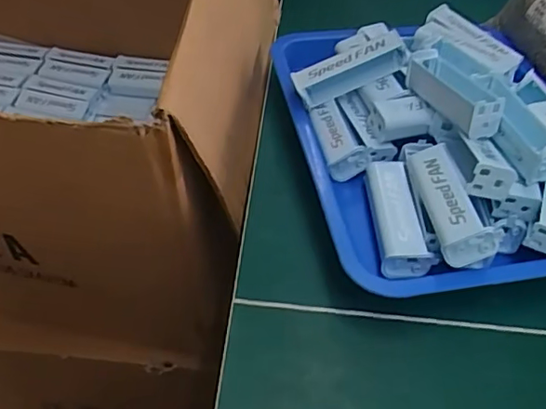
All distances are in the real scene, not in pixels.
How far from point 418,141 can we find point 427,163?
0.05 metres

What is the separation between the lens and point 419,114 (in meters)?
0.49

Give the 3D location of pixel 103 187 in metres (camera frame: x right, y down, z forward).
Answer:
(-0.126, -0.013, 0.421)

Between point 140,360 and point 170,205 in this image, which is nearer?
point 170,205

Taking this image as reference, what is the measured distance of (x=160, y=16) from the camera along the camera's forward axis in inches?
33.24

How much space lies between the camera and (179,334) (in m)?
0.70

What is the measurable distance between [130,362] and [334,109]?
414mm

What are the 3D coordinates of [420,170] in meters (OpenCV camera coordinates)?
(0.117, -0.027, 0.447)

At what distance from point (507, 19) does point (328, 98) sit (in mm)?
246

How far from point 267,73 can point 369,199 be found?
0.651 ft

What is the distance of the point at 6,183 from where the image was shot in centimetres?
43.9

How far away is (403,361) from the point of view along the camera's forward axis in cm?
39.5

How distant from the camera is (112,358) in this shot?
708 mm

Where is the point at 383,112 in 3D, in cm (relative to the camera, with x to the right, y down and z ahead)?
(9.7, -8.1, 49.8)

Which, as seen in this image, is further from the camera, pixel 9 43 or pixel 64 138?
pixel 9 43

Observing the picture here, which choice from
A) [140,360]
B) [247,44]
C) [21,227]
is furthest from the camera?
[140,360]

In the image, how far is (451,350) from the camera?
0.40 meters

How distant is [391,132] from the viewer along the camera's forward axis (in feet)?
1.60

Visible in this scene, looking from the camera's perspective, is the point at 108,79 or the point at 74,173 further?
the point at 108,79

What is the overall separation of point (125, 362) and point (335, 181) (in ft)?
1.26

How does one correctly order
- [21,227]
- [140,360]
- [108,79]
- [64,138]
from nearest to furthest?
1. [64,138]
2. [21,227]
3. [140,360]
4. [108,79]

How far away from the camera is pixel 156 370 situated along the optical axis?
27.90 inches

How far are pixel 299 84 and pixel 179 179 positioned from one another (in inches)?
6.53
